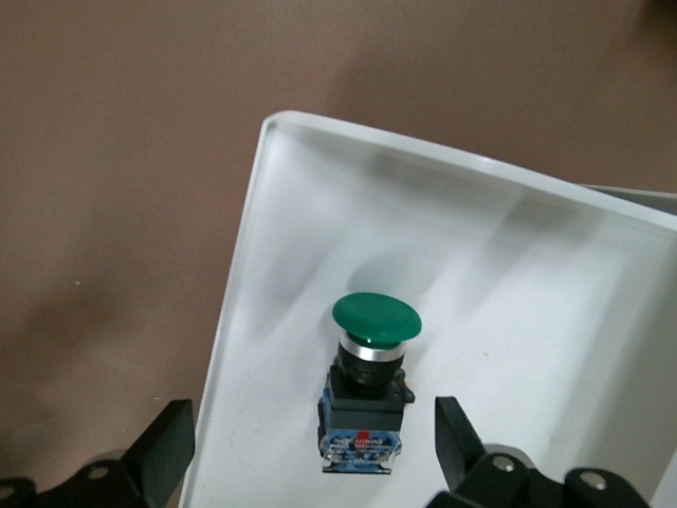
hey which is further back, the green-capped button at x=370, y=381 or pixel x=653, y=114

I'd go with pixel x=653, y=114.

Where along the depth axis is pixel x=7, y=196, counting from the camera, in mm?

About 237 mm from the camera.

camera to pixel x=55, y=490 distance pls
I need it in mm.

Maybe 105 mm.

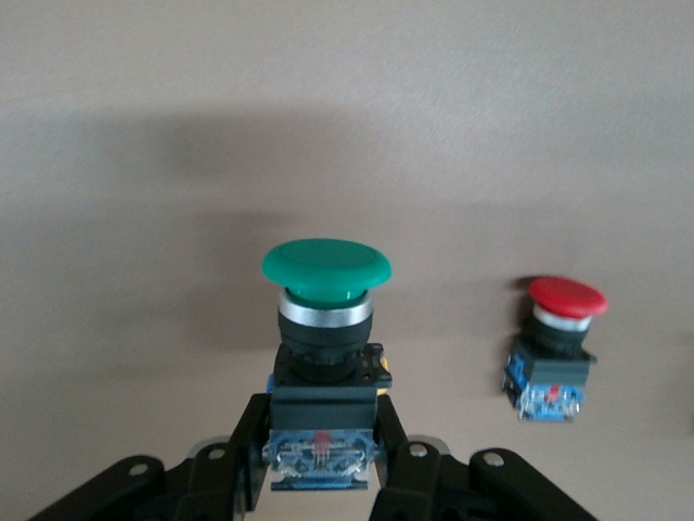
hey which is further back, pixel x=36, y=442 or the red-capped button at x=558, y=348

I'd go with pixel x=36, y=442.

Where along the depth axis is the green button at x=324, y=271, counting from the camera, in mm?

About 117 mm from the camera.

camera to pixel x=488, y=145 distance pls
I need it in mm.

Maybe 212 mm.

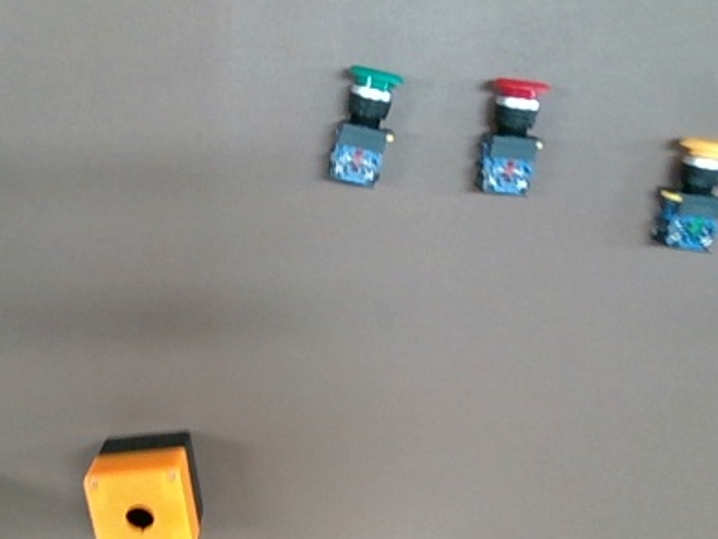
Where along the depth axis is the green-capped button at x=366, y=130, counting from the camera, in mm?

About 493 mm from the camera.

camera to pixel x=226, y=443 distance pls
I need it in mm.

Maybe 569 mm.

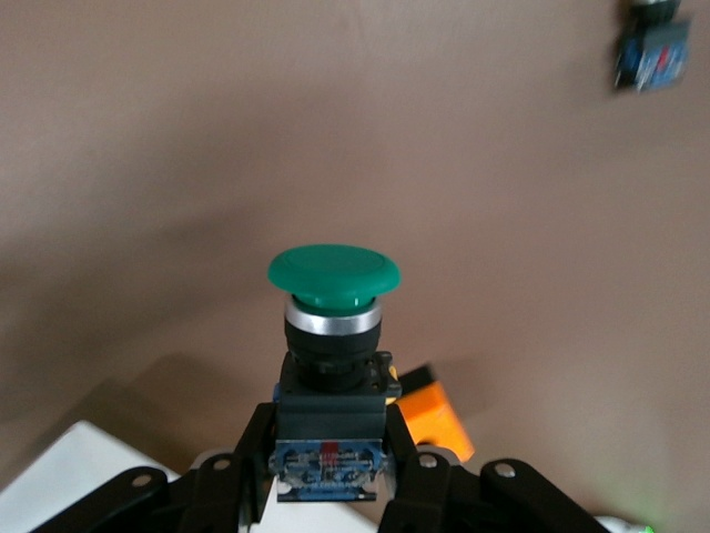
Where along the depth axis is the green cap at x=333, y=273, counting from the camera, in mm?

About 119 mm from the camera.

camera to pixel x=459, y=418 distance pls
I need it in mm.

Maybe 476 mm.

